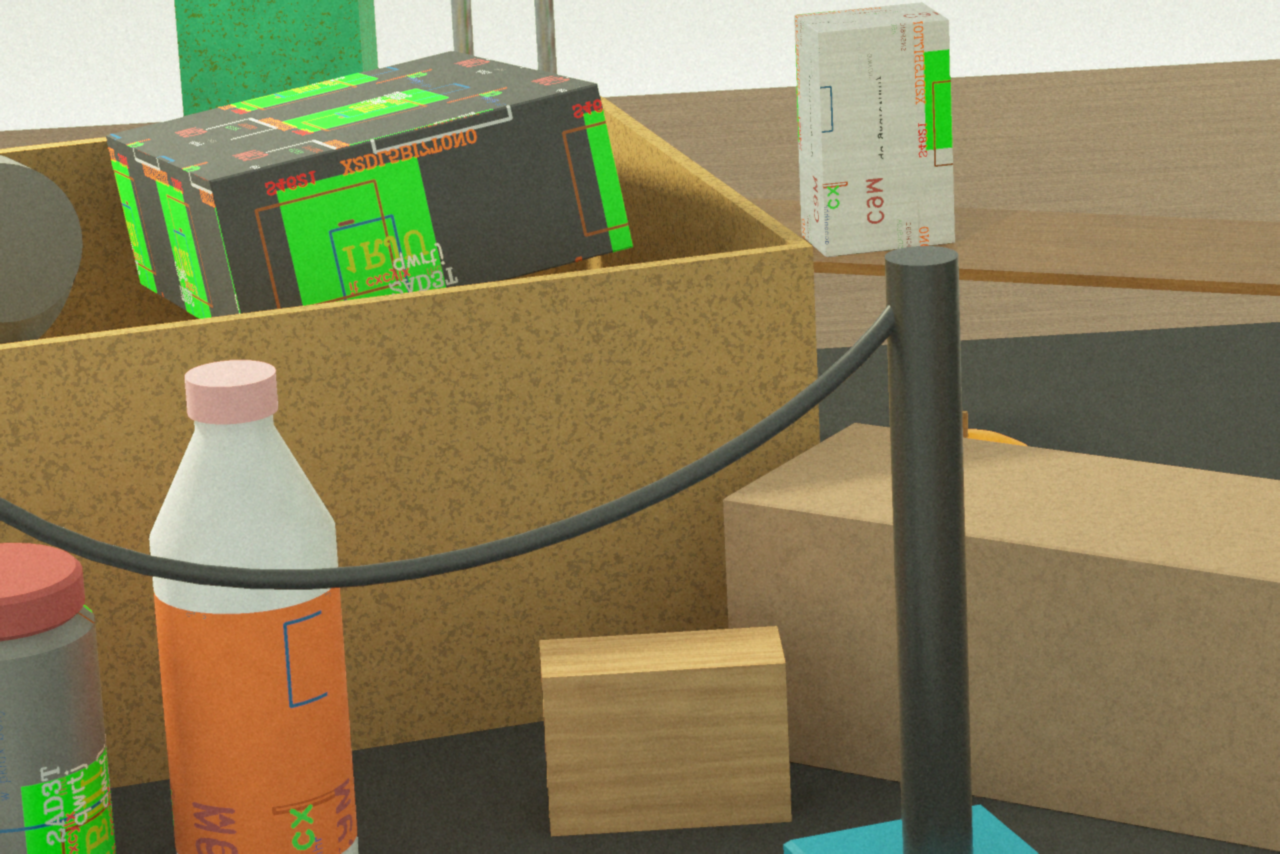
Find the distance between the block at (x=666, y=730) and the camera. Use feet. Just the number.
4.9

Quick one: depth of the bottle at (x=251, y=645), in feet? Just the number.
4.7

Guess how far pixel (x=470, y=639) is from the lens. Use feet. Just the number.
5.2

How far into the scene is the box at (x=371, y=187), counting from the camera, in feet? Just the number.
5.2

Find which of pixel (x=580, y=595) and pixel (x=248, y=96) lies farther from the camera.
pixel (x=248, y=96)

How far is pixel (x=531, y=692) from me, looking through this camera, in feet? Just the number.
5.3

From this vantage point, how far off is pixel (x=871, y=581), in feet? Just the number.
5.0

